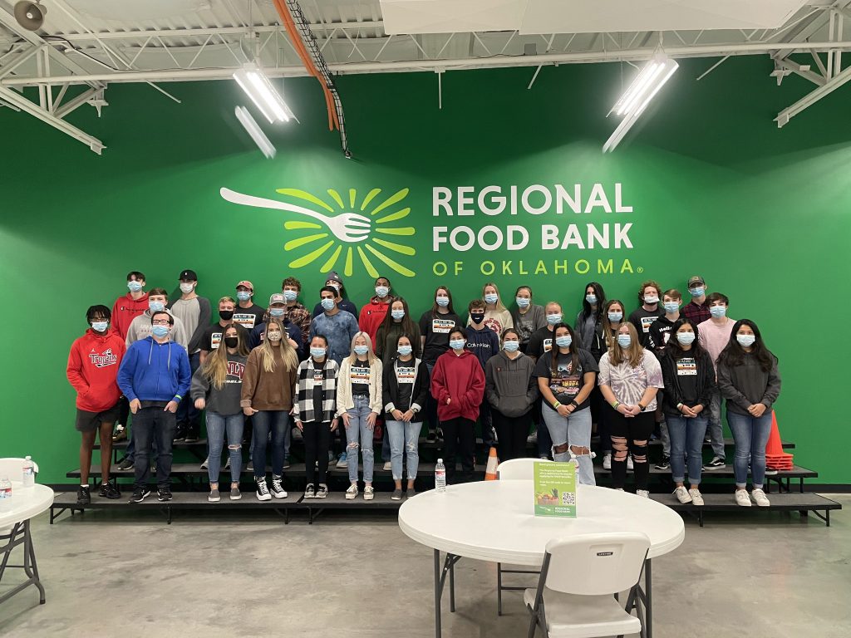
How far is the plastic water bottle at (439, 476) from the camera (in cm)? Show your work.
Opposite edges: (439, 457), (440, 491)
Real size ≈ 19.8 cm
Size in pixels = √((440 - 439)² + (491 - 457)²) = 34 px
Focal length ≈ 560 px
Depth = focal length · real size / size in pixels = 560 · 19.8 / 34 = 326.1 cm
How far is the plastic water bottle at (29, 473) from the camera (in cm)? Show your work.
Opposite edges: (30, 456), (25, 486)
Real size ≈ 19.1 cm
Size in pixels = √((30 - 25)² + (486 - 456)²) = 30 px
Depth = focal length · real size / size in pixels = 560 · 19.1 / 30 = 356.5 cm
